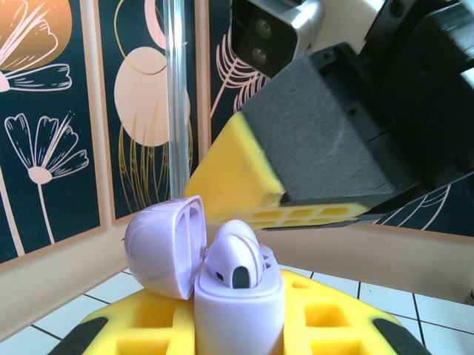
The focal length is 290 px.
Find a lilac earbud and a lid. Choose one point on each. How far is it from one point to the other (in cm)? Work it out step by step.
Lilac earbud: at (234, 259), depth ≈ 6.1 cm
Lid: at (165, 234), depth ≈ 6.5 cm
Offset in the image plane ≈ 1.6 cm
Depth offset = 6.5 - 6.1 = 0.4 cm
Distance = √(offset in the image plane² + depth offset²) = √(1.6² + 0.4²) = 1.6 cm
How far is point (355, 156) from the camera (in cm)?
9.3
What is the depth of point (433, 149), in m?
0.09
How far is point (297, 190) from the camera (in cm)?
8.9
